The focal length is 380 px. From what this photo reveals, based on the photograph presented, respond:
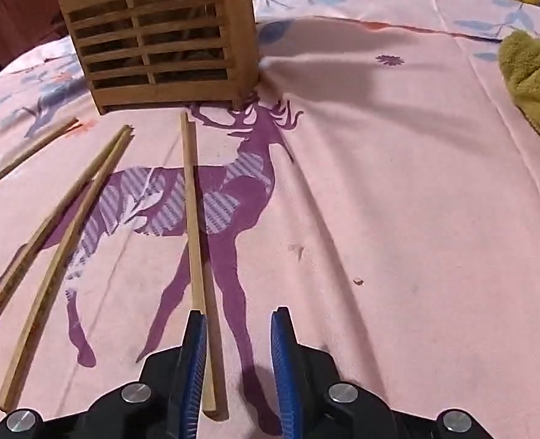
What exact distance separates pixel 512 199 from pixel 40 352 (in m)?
0.26

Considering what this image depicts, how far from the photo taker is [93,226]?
201mm

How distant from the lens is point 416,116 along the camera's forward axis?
0.24m

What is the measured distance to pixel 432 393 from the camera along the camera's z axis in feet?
0.39

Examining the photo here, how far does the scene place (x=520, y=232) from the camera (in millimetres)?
162

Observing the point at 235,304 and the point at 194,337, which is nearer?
the point at 194,337

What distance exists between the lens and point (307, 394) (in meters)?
0.08

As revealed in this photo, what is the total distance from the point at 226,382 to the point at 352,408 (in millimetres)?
72

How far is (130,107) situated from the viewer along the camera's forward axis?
306mm

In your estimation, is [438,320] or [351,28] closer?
[438,320]

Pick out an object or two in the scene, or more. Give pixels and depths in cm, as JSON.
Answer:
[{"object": "thin chopstick", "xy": [197, 263], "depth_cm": 17.4}, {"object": "slatted wooden holder", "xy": [170, 43], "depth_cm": 25.2}]

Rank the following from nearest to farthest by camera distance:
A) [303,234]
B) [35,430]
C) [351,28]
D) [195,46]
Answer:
[35,430] < [303,234] < [195,46] < [351,28]

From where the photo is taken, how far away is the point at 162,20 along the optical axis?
0.789 ft

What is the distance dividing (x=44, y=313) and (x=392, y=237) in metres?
0.17

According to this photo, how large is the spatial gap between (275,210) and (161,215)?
0.06 m

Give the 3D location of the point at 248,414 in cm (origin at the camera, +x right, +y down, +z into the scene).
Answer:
(-0.7, 7.0, 12.3)

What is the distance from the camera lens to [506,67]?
8.33 inches

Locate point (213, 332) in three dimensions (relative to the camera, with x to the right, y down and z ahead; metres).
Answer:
(-0.023, 0.046, 0.148)
